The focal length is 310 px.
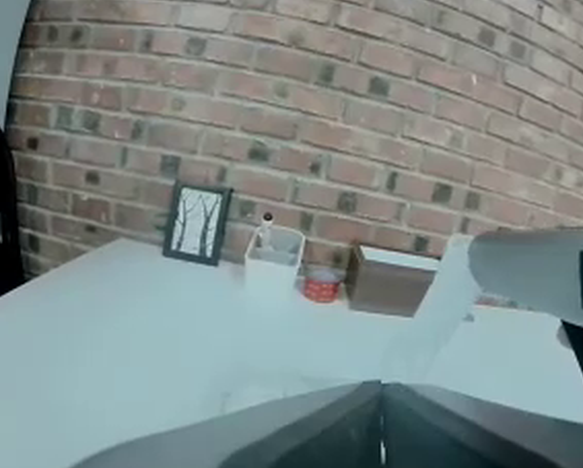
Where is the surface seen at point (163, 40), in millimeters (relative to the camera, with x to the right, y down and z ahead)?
(-267, -371, 562)

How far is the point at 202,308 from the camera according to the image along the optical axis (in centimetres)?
47.0

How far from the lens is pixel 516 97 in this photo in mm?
510

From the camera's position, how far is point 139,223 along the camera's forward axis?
2.155 ft

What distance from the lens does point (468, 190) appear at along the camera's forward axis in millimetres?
575

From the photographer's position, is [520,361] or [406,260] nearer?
[520,361]

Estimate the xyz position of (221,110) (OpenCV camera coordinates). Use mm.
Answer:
(-140, -233, 586)

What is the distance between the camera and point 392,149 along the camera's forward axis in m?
0.573

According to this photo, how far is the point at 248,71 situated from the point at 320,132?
18.1 cm

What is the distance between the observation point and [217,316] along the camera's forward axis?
0.456 m

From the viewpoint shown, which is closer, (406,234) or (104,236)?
(406,234)

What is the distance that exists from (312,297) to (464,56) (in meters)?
0.561

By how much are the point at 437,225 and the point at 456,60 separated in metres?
0.348

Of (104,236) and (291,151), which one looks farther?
(104,236)

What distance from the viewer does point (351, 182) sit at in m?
0.598

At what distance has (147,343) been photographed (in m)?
0.369

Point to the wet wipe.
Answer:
(437,312)

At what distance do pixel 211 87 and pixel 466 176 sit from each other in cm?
54.1
